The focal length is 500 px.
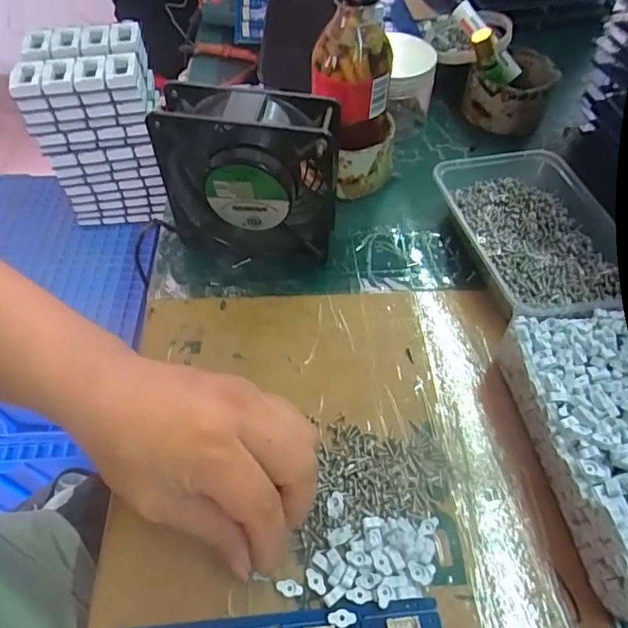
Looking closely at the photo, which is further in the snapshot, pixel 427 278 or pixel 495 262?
pixel 427 278

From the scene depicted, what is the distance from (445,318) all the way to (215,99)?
219mm

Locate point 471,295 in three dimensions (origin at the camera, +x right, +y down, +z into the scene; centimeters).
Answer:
(11.9, -1.4, 38.2)

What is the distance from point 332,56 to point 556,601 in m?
0.368

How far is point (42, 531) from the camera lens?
39.2cm

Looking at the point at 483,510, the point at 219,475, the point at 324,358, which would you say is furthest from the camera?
the point at 324,358

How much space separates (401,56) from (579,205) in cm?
20.3

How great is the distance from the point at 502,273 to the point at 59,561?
1.261 feet

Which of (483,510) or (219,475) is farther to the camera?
(483,510)

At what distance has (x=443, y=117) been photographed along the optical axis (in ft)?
1.715

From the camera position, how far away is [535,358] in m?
0.296

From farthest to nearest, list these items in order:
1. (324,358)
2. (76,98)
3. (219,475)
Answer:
(76,98)
(324,358)
(219,475)

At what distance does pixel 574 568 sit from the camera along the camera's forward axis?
0.268m

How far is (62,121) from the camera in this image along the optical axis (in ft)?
2.274

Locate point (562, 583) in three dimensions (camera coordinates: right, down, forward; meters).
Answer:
(0.131, 0.142, 0.265)

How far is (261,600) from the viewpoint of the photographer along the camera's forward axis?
0.257 m

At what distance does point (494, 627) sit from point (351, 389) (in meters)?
0.149

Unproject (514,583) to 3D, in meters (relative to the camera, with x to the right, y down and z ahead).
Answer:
(0.105, 0.141, 0.263)

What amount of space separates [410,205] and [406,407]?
0.665ft

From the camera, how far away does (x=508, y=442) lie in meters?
0.311

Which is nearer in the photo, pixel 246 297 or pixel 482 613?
pixel 482 613

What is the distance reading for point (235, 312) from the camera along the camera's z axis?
0.369 meters

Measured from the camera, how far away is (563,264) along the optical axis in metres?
0.356
